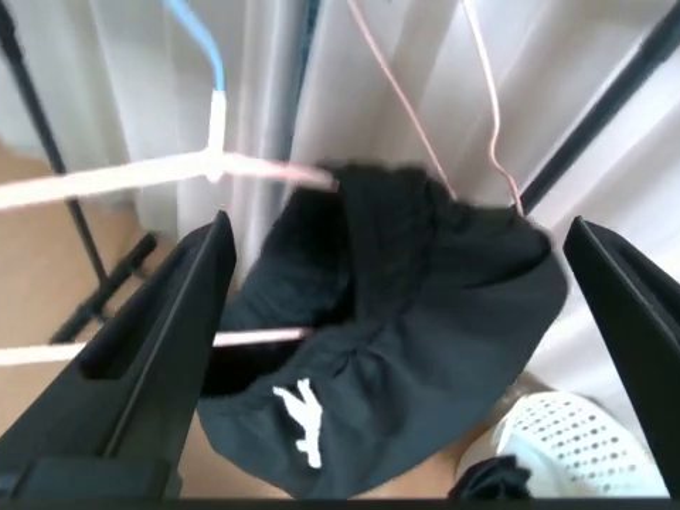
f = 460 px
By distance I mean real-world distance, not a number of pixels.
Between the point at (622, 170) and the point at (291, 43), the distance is 47.1 centimeters.
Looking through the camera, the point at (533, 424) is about 124.2 centimeters away.
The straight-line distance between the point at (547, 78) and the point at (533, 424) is 104.1 centimeters.
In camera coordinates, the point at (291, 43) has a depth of 60.8 centimeters.
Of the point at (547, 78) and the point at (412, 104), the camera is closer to the point at (547, 78).
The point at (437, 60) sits 55.6 centimeters from the camera.
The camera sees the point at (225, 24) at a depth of 63.7 centimeters.
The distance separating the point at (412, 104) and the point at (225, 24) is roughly 28.1 centimeters.
